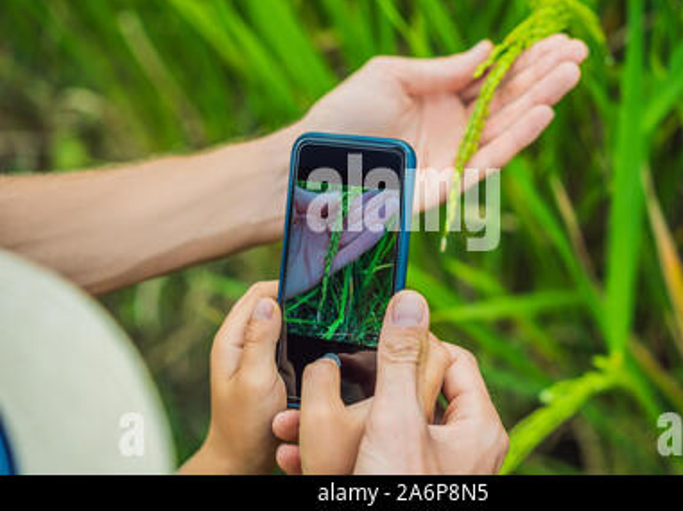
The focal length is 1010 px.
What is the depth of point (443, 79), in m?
0.59
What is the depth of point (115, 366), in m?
0.53
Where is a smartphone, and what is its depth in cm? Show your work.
Pixel: (343, 255)
Edge pixels: (296, 406), (357, 137)
Size in the image = sqrt((357 - 296)^2 + (406 - 137)^2) = 276 px
Actual size ≈ 14.3 cm
Depth = focal length * actual size / size in the image = 1010 * 14.3 / 276 = 52.3 cm
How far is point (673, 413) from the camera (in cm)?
61.9
